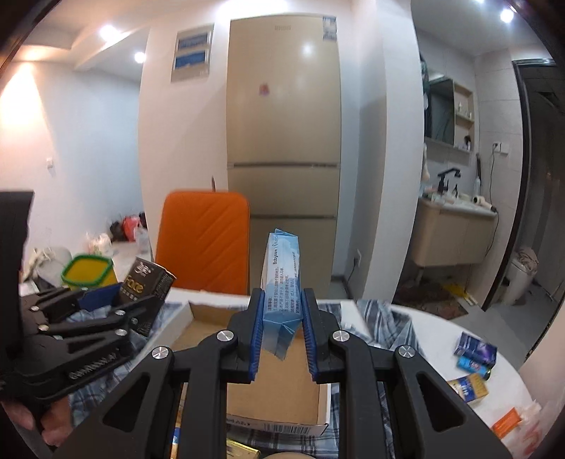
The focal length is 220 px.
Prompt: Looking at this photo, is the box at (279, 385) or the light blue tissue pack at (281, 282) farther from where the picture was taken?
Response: Seen from the camera, of the box at (279, 385) and the light blue tissue pack at (281, 282) the further one is the box.

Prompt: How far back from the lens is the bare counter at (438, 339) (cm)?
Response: The bare counter at (438, 339) lies at roughly 30.1 cm from the camera.

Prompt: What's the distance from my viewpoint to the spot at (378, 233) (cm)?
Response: Measured from the camera, the spot at (378, 233) is 111.4 cm away.

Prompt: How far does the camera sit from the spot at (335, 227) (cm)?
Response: The spot at (335, 227) lies at roughly 103.3 cm from the camera.

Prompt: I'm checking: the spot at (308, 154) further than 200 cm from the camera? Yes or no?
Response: No

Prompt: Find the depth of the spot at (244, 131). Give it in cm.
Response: Relative to the camera, the spot at (244, 131) sits at a depth of 87.3 cm.

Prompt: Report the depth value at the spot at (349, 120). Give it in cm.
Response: From the viewpoint of this photo, the spot at (349, 120) is 129.4 cm away.

